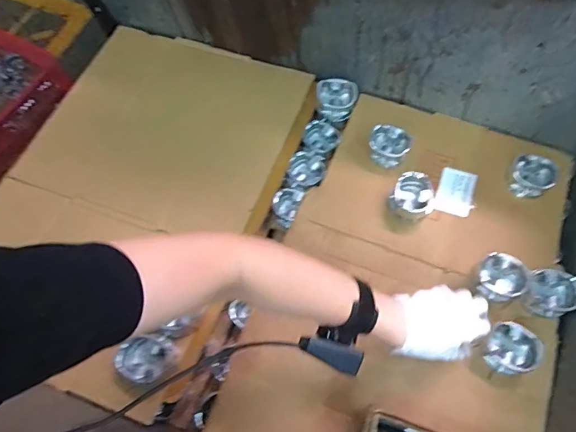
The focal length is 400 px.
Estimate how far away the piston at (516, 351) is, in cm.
62.1
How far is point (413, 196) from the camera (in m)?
0.694
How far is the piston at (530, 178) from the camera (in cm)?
73.6
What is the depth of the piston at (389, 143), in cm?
77.1
